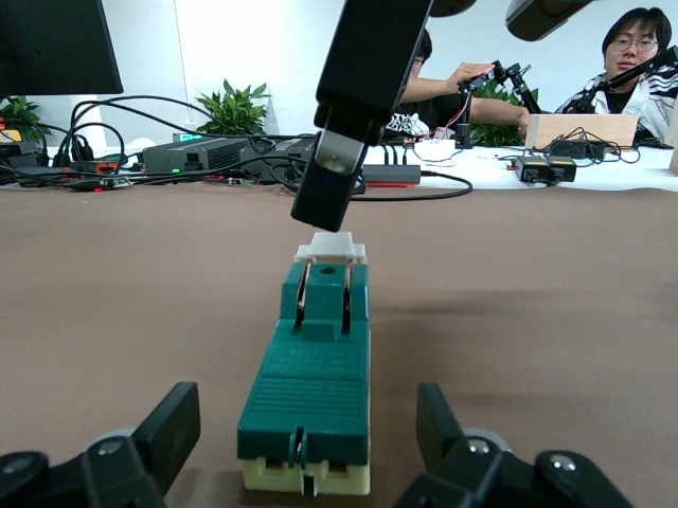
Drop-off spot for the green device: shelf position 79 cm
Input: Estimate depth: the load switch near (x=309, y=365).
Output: 16.4 centimetres
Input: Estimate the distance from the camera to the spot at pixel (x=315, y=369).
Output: 16.1 centimetres
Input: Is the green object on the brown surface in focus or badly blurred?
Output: In focus
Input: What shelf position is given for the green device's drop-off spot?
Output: 79 cm
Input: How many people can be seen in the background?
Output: Two
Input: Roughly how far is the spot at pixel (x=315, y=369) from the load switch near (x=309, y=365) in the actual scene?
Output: 0.4 centimetres
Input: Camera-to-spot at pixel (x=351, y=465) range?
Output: 13.4 centimetres
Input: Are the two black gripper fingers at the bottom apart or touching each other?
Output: Apart
